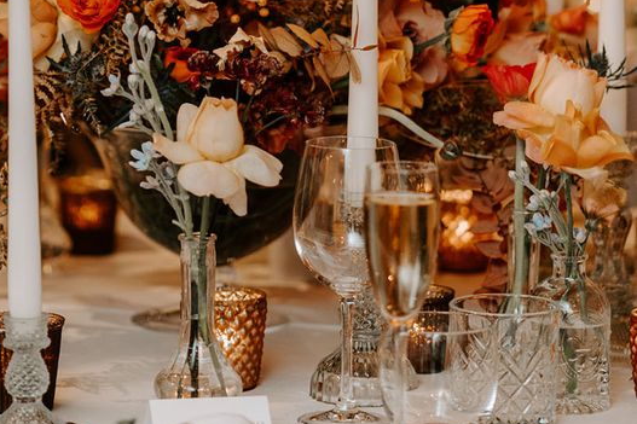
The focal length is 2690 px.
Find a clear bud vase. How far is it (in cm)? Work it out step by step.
Position in the image: (579, 335)
Edge pixels: (574, 242), (588, 412)
Size in pixels = √((588 - 574)² + (412 - 242)²) = 171 px
True size ≈ 11.6 cm
Distance = focal length · true size / size in pixels = 2690 · 11.6 / 171 = 182.5 cm
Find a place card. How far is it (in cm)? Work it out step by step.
Position in the image: (213, 408)
Edge pixels: (150, 408), (268, 416)
Size in pixels = √((268 - 150)² + (416 - 408)²) = 118 px
True size ≈ 7.4 cm
Distance = focal length · true size / size in pixels = 2690 · 7.4 / 118 = 168.7 cm
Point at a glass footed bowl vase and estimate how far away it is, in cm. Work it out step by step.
Position in the image: (223, 219)
Edge pixels: (115, 193), (287, 230)
Size in pixels = √((287 - 115)² + (230 - 193)²) = 176 px
True size ≈ 13.1 cm
Distance = focal length · true size / size in pixels = 2690 · 13.1 / 176 = 200.2 cm
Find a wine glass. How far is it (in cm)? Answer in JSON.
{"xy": [403, 276], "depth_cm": 164.0}
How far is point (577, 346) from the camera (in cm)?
183.1
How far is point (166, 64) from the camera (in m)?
1.86
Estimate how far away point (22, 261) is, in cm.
170.7
